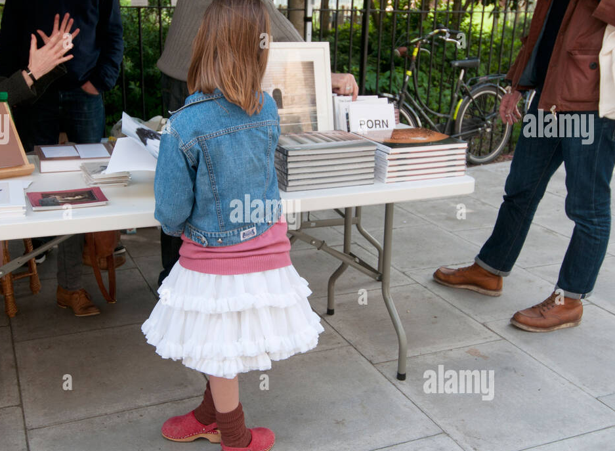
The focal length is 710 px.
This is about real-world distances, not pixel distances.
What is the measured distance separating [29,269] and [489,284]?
7.93ft

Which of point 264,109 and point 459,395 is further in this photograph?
point 459,395

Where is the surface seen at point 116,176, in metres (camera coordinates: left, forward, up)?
(0.69, 2.52, 0.18)

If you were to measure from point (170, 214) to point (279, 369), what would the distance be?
1212 mm

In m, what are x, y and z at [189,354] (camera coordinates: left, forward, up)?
(0.36, 2.13, -0.39)

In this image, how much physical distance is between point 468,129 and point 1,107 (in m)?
5.23

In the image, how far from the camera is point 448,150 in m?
2.75

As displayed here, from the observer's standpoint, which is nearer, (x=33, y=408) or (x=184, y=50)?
(x=33, y=408)

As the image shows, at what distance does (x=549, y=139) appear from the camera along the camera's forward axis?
3461 millimetres

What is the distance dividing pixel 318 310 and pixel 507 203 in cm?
113

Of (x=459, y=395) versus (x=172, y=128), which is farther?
(x=459, y=395)

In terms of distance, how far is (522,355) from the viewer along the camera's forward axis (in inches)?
126

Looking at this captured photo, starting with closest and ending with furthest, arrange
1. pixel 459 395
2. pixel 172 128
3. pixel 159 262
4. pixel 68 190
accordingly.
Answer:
pixel 172 128
pixel 68 190
pixel 459 395
pixel 159 262

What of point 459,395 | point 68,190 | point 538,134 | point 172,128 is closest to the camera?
point 172,128

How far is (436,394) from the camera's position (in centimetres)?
288

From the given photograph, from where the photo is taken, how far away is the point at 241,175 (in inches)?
81.4

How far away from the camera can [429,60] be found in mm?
7752

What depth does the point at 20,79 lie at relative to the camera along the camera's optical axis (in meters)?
2.75

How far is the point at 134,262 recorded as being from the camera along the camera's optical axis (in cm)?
422

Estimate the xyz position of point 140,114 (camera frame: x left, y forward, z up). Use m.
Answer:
(1.63, 6.88, 1.09)

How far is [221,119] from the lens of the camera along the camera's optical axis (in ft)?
6.57

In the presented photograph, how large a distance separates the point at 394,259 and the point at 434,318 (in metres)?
0.85

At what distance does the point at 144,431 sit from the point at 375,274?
3.91ft
